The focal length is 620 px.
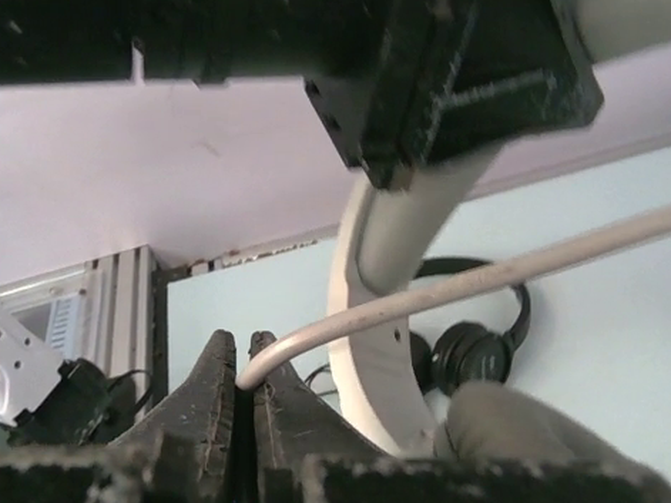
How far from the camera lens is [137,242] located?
0.781 m

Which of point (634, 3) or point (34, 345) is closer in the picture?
point (634, 3)

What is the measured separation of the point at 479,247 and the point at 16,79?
598 mm

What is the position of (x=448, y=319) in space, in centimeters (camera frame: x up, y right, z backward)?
(-6.7, 10.7, -61.9)

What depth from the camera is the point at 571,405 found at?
54.1 cm

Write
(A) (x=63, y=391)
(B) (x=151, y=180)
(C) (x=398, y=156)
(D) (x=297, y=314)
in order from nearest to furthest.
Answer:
(C) (x=398, y=156) < (A) (x=63, y=391) < (D) (x=297, y=314) < (B) (x=151, y=180)

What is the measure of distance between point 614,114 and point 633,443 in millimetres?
439

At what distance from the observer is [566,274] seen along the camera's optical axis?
0.642 meters

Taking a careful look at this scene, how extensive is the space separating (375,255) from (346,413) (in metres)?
0.052

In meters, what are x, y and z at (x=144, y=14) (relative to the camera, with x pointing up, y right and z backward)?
(0.052, -0.042, -0.132)

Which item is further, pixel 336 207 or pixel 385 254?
pixel 336 207

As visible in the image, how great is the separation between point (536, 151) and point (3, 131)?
633 millimetres

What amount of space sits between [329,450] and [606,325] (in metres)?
0.569

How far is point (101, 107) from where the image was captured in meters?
0.648

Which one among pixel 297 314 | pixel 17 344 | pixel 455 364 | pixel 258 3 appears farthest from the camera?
pixel 297 314

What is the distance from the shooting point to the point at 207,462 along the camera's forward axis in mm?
70

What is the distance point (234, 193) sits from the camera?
76.1cm

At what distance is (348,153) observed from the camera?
17.4 centimetres

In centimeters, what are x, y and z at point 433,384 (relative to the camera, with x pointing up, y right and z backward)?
(-11.4, 8.2, -54.1)

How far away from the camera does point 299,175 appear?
764 mm

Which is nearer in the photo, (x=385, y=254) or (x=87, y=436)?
(x=385, y=254)

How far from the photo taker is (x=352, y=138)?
0.169 meters

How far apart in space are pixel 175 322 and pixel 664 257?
50.2 centimetres
